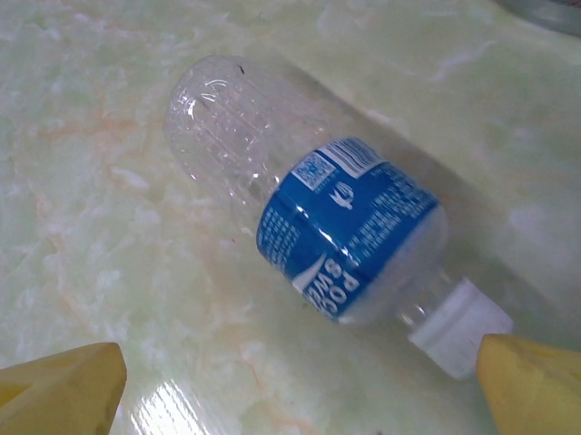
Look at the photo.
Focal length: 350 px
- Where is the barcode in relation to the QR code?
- The barcode is next to the QR code on the label.
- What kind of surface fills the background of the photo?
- It is a shiny, pale surface with a marble-like pattern.
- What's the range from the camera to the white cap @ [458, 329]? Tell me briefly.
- 0.115 m from the camera.
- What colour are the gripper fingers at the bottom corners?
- Yellow
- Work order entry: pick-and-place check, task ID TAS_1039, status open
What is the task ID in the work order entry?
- TAS_1039
